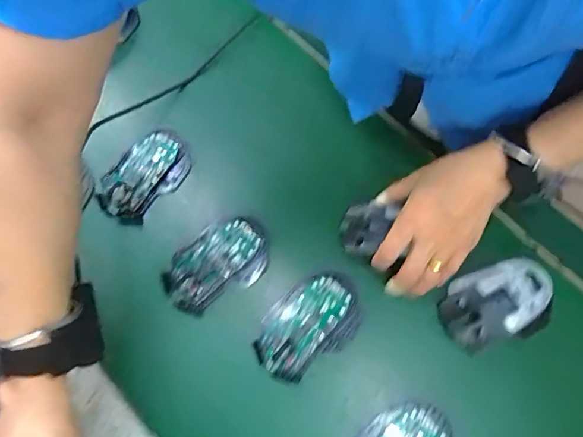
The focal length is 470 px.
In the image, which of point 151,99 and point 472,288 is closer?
point 472,288

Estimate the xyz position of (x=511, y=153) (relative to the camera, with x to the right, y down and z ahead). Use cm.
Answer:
(18.1, -5.4, 38.5)

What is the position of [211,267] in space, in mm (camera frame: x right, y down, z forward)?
(-82, 50, 477)

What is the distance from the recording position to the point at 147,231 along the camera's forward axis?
50.2 cm

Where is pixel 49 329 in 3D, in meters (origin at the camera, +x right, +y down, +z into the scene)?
(-0.171, 0.078, 0.329)

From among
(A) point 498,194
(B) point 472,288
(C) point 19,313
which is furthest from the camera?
(B) point 472,288

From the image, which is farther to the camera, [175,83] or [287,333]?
[175,83]

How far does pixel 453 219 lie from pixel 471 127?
0.10m

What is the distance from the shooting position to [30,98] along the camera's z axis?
0.27 metres

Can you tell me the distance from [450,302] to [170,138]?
0.35 meters

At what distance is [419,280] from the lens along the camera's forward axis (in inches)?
16.71

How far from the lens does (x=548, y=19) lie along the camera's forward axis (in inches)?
9.39

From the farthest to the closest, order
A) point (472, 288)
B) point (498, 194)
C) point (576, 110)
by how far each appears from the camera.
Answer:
1. point (472, 288)
2. point (498, 194)
3. point (576, 110)

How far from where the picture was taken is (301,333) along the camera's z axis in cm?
44.8

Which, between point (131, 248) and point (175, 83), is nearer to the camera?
point (131, 248)

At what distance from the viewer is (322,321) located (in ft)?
1.49

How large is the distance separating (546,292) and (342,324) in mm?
195

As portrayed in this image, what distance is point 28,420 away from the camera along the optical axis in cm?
32.8

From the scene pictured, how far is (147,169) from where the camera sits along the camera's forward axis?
51.5 cm

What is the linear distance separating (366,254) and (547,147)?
0.18 meters

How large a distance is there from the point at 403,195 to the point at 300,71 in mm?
230

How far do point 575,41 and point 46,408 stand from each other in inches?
16.12

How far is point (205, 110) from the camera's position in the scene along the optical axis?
544 mm
